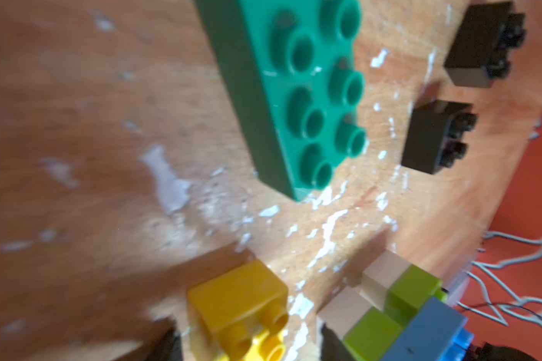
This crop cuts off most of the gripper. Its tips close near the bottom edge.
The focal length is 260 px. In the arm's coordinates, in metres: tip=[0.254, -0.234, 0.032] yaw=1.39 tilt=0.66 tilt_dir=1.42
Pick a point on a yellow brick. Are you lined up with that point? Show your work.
Yellow brick: at (241, 323)
Going straight down, the gripper lands at: (245, 341)
Gap right in the picture ~ -0.005 m
Gap up in the picture ~ 0.016 m
Picture right, in the arm's axes = (cos(yaw), sin(yaw)) = (cos(1.39), sin(1.39)) = (0.180, 0.984)
Picture up, in the arm's axes = (-sin(yaw), cos(yaw)) = (-0.984, 0.180)
Move = gap right * picture right + gap up * picture up = -0.005 * (0.180, 0.984) + 0.016 * (-0.984, 0.180) = (-0.017, -0.002) m
Target = tip + move = (0.254, -0.234) + (-0.017, -0.002) = (0.237, -0.236) m
Length of the move = sqrt((-0.017)**2 + (-0.002)**2) = 0.017 m
Lined up (within 0.02 m)? 0.017 < 0.02, so yes
